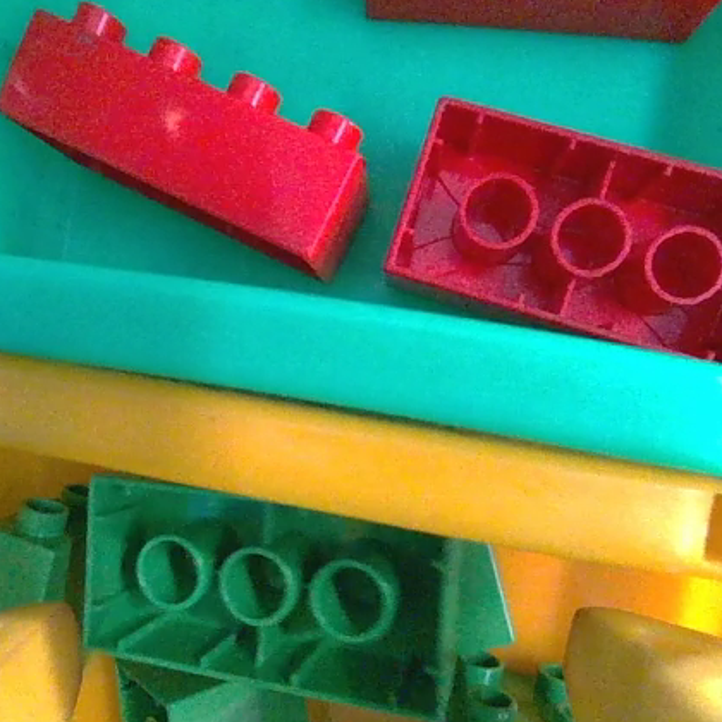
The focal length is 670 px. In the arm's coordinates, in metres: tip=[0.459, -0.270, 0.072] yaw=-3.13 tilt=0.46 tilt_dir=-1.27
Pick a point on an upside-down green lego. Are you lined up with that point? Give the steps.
Upside-down green lego: at (277, 599)
Spot straight below the gripper: (325, 632)
Gap right in the picture ≈ -0.008 m
Gap up in the picture ≈ 0.002 m
Picture right, in the arm's axes = (cos(yaw), sin(yaw)) = (cos(-3.13), sin(-3.13)) = (-1.000, -0.012)
Picture up, in the arm's axes = (-sin(yaw), cos(yaw)) = (0.012, -1.000)
Move = gap right × picture right + gap up × picture up = -0.008 × (-1.000, -0.012) + 0.002 × (0.012, -1.000) = (0.008, -0.002) m
New position = tip + move = (0.459, -0.270) + (0.008, -0.002) = (0.467, -0.272) m
Length of the move = √(0.008² + (-0.002)²) = 0.008 m
Lined up (within 0.02 m)? 0.008 < 0.02, so yes
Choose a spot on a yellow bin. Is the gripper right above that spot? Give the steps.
Yellow bin: at (277, 444)
Spot straight below the gripper: (325, 632)
Gap right in the picture ≈ -0.001 m
Gap up in the picture ≈ 0.030 m
Picture right, in the arm's axes = (cos(yaw), sin(yaw)) = (cos(-3.13), sin(-3.13)) = (-1.000, -0.012)
Picture up, in the arm's axes = (-sin(yaw), cos(yaw)) = (0.012, -1.000)
Move = gap right × picture right + gap up × picture up = -0.001 × (-1.000, -0.012) + 0.030 × (0.012, -1.000) = (0.001, -0.030) m
New position = tip + move = (0.459, -0.270) + (0.001, -0.030) = (0.460, -0.300) m
Length of the move = √(0.001² + (-0.030)²) = 0.030 m
Lined up (within 0.02 m)? 0.030 ≥ 0.02, so no
